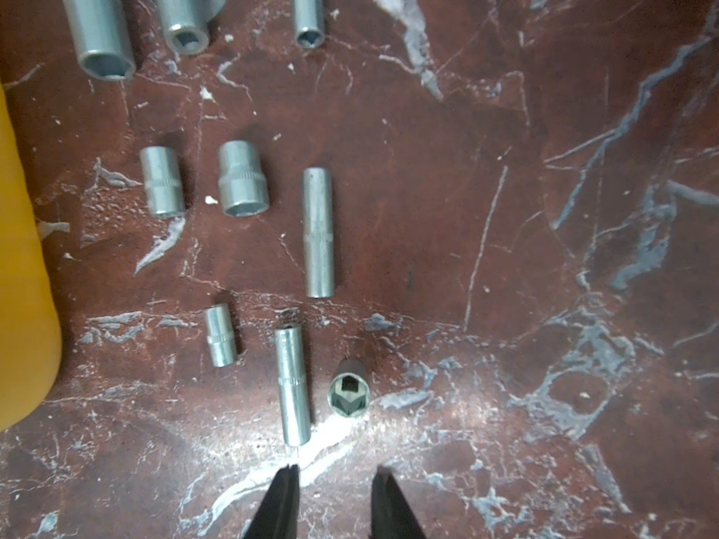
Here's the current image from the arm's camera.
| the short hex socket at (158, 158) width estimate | 1.4 centimetres |
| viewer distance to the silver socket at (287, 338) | 13.6 centimetres |
